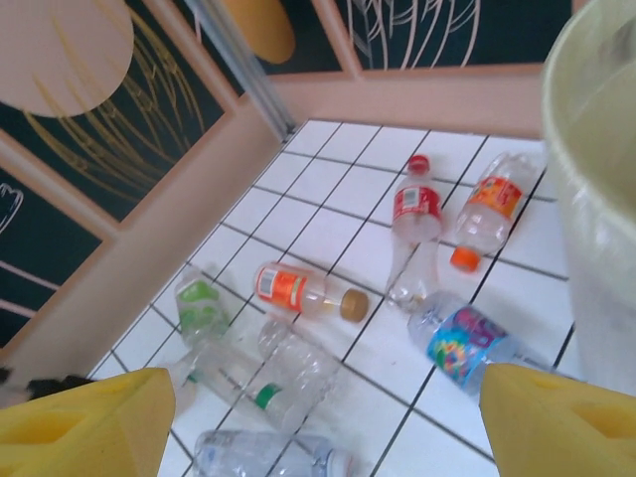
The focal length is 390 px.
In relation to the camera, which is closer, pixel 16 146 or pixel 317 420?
pixel 317 420

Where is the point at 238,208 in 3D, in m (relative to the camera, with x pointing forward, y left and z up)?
(0.776, 0.157, 0.068)

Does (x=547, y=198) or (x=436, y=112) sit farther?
(x=436, y=112)

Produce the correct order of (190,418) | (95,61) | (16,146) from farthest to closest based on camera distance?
1. (95,61)
2. (16,146)
3. (190,418)

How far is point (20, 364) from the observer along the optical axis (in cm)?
66.2

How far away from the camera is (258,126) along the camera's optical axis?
2.879ft

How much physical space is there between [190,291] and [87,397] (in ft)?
1.779

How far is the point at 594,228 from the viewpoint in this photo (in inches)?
5.34

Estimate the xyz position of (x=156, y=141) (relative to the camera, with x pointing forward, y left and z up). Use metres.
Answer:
(0.730, 0.301, 0.189)

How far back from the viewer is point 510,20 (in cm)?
44.7

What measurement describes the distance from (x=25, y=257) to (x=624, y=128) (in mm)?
777

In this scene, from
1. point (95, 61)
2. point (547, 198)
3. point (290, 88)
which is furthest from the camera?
point (290, 88)

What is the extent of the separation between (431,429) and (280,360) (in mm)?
208

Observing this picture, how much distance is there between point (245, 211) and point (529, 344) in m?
0.531

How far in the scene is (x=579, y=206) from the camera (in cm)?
14.2

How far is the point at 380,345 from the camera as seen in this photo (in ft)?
1.531

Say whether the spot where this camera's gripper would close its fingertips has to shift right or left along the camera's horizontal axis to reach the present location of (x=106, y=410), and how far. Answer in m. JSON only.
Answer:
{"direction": "left", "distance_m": 0.039}

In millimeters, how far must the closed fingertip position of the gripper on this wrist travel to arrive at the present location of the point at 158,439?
39

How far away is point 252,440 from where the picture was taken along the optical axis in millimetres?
464

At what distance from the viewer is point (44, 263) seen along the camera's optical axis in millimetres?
651

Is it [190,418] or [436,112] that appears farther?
[436,112]

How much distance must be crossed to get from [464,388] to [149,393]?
13.31 inches

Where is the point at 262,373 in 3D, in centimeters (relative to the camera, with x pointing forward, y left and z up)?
(51.7, 7.2, -17.2)

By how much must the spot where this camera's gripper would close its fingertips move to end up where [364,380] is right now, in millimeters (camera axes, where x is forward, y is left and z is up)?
(356, -51, -123)

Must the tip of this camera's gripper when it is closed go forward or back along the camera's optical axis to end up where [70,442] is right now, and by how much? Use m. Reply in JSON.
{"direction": "back", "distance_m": 0.033}

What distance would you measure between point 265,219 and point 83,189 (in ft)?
1.027

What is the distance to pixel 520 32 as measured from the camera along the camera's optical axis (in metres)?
0.451
